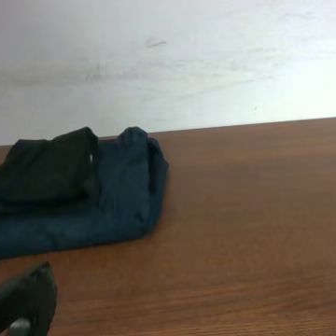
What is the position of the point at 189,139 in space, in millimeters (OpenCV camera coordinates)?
(42, -55, 583)

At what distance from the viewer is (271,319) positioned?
252 mm

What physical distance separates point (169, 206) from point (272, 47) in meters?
0.35

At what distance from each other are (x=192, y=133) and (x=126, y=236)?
0.31 m

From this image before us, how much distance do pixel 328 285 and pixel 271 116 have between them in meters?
0.40

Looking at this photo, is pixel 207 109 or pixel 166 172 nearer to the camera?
pixel 166 172

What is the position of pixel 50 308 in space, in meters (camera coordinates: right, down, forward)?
(-0.036, 0.043, 0.096)

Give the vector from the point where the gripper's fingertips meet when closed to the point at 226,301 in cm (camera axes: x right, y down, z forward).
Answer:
(4.4, 8.9, 18.0)

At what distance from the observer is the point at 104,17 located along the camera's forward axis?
0.54 metres

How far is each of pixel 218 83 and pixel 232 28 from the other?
0.330ft

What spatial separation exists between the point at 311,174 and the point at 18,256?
397mm

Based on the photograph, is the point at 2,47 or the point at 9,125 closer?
the point at 2,47

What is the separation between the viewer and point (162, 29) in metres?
0.54

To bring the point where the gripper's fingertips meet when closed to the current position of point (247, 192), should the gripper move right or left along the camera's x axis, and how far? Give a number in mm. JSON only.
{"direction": "right", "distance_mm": 100}

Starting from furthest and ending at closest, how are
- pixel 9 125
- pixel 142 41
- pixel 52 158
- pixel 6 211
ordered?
1. pixel 9 125
2. pixel 142 41
3. pixel 52 158
4. pixel 6 211

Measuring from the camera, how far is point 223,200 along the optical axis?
1.331 ft

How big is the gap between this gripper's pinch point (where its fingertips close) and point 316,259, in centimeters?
25.7

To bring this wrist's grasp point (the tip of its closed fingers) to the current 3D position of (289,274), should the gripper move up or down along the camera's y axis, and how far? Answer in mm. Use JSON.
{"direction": "down", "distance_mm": 72}

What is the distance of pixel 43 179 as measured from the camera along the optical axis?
0.39 m

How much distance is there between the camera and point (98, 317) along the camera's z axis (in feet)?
0.93

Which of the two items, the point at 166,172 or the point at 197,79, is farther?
the point at 197,79

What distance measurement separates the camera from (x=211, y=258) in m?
0.32

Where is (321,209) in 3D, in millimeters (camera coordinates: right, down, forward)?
(194, 53, 362)

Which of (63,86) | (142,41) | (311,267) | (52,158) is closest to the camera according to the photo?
(311,267)

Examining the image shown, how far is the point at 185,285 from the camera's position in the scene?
29.8cm

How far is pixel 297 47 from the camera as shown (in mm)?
534

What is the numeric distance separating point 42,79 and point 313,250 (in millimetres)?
548
